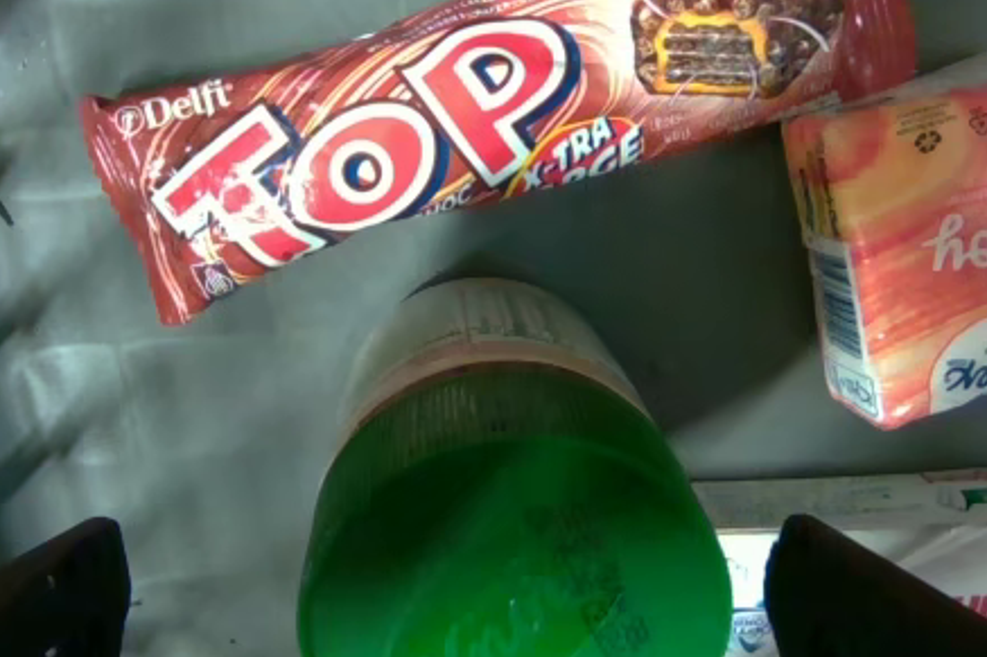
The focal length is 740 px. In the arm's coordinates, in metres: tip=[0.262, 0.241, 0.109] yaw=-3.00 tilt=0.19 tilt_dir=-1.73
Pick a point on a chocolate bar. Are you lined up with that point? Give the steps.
Chocolate bar: at (739, 3)
Going straight down, the gripper lands at: (440, 537)
Gap right in the image ≈ 0.064 m
Gap up in the image ≈ 0.077 m
Image right, in the arm's axes = (cos(yaw), sin(yaw)) = (cos(-3.00), sin(-3.00)) = (-0.990, -0.141)
Image up, in the arm's axes = (-sin(yaw), cos(yaw)) = (0.141, -0.990)
Move = gap right * image right + gap up * image up = 0.064 * (-0.990, -0.141) + 0.077 * (0.141, -0.990) = (-0.053, -0.085) m
Target = tip + move = (0.262, 0.241) + (-0.053, -0.085) = (0.209, 0.156) m
Distance to move = sqrt((-0.053)^2 + (-0.085)^2) = 0.100 m
Lined up (within 0.02 m)? 0.100 >= 0.02, so no
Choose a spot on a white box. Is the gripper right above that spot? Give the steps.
White box: at (970, 529)
Going straight down, the gripper lands at: (440, 537)
Gap right in the image ≈ 0.135 m
Gap up in the image ≈ -0.045 m
Image right, in the arm's axes = (cos(yaw), sin(yaw)) = (cos(-3.00), sin(-3.00)) = (-0.990, -0.141)
Image up, in the arm's axes = (-sin(yaw), cos(yaw)) = (0.141, -0.990)
Move = gap right * image right + gap up * image up = 0.135 * (-0.990, -0.141) + (-0.045) * (0.141, -0.990) = (-0.140, 0.026) m
Target = tip + move = (0.262, 0.241) + (-0.140, 0.026) = (0.122, 0.267) m
Distance to move = sqrt((-0.140)^2 + 0.026^2) = 0.142 m
Lined up (within 0.02 m)? 0.142 >= 0.02, so no
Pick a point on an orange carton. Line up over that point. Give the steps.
Orange carton: at (945, 184)
Going straight down, the gripper lands at: (440, 537)
Gap right in the image ≈ 0.105 m
Gap up in the image ≈ 0.042 m
Image right, in the arm's axes = (cos(yaw), sin(yaw)) = (cos(-3.00), sin(-3.00)) = (-0.990, -0.141)
Image up, in the arm's axes = (-sin(yaw), cos(yaw)) = (0.141, -0.990)
Move = gap right * image right + gap up * image up = 0.105 * (-0.990, -0.141) + 0.042 * (0.141, -0.990) = (-0.098, -0.056) m
Target = tip + move = (0.262, 0.241) + (-0.098, -0.056) = (0.164, 0.185) m
Distance to move = sqrt((-0.098)^2 + (-0.056)^2) = 0.113 m
Lined up before moving (within 0.02 m)? 0.113 >= 0.02, so no
